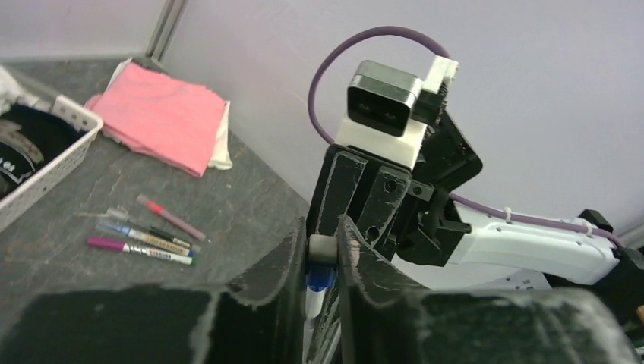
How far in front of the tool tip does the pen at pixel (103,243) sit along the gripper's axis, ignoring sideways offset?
Along the tool axis, the pen at pixel (103,243) sits beyond the tool tip by 0.132 m.

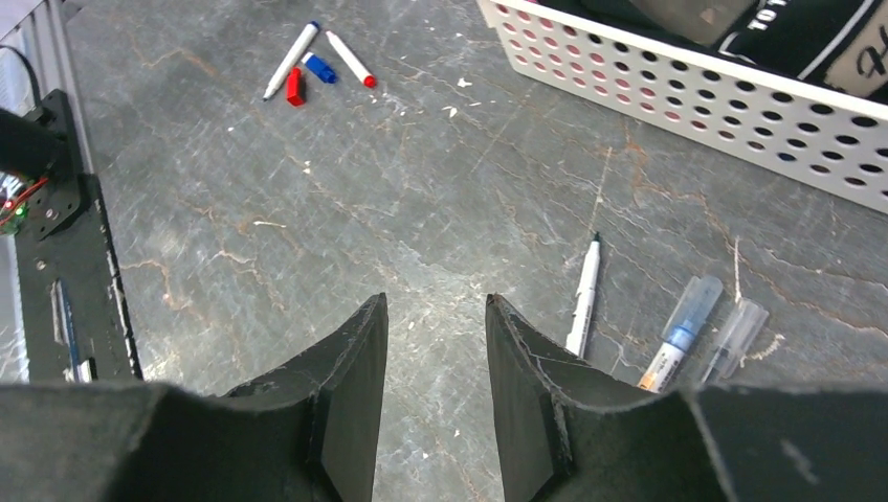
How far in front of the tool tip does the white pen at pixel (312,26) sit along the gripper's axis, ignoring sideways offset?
Along the tool axis, the white pen at pixel (312,26) sits beyond the tool tip by 0.335 m.

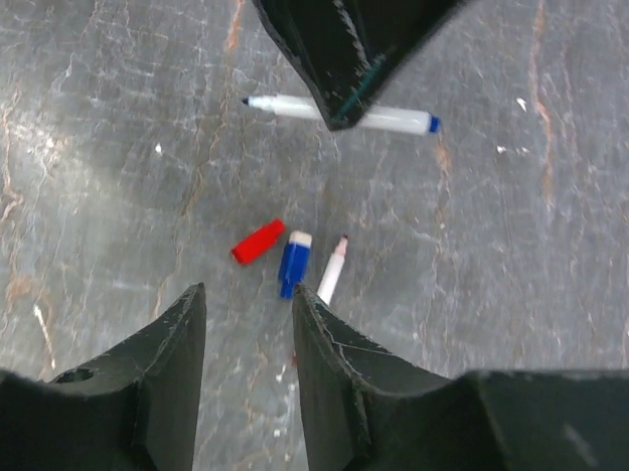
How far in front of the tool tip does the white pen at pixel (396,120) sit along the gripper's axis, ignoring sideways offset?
Along the tool axis, the white pen at pixel (396,120) sits beyond the tool tip by 0.076 m.

